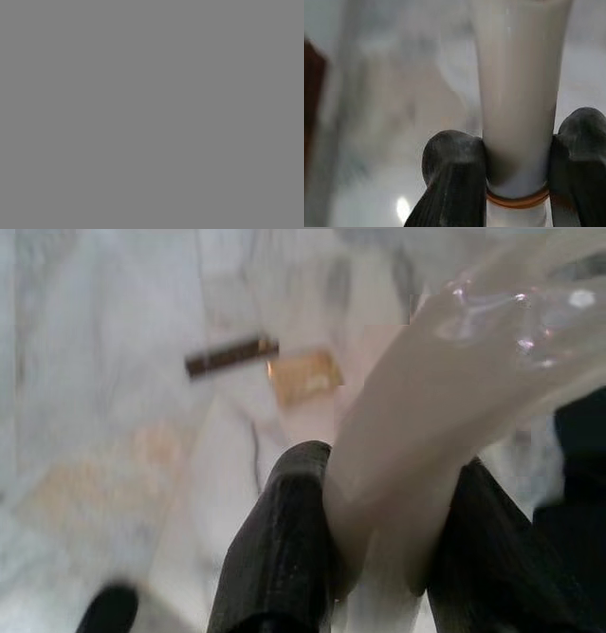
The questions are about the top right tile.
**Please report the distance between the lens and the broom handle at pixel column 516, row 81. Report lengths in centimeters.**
8 centimeters

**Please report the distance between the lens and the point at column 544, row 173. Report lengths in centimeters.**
10 centimeters

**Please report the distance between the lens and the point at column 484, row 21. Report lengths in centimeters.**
7 centimeters

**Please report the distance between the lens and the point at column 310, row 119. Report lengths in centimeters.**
93 centimeters

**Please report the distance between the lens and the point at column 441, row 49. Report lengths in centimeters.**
98 centimeters

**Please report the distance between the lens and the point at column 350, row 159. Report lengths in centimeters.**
98 centimeters

